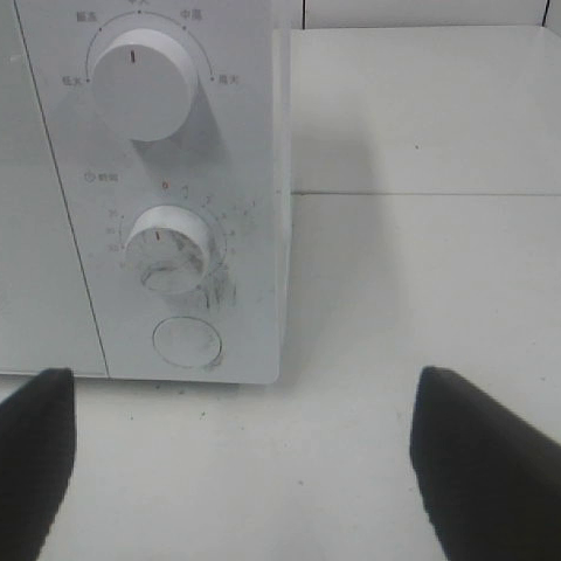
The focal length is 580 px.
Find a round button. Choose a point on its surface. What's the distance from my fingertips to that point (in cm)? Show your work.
Where the fingertips would meet: pixel (246, 409), depth ≈ 12.0 cm
Round button: pixel (188, 344), depth ≈ 29.7 cm
Ahead = object depth − fingertip depth = 29.7 − 12.0 = 17.7 cm
Right of the fingertips ≈ -2.9 cm
Down from the fingertips ≈ 1.3 cm
Total distance = √(ahead² + right² + down²) = √(17.7² + (-2.9)² + 1.3²) = 18.0 cm
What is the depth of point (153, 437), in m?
0.304
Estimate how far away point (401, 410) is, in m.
0.313
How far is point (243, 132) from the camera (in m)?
0.232
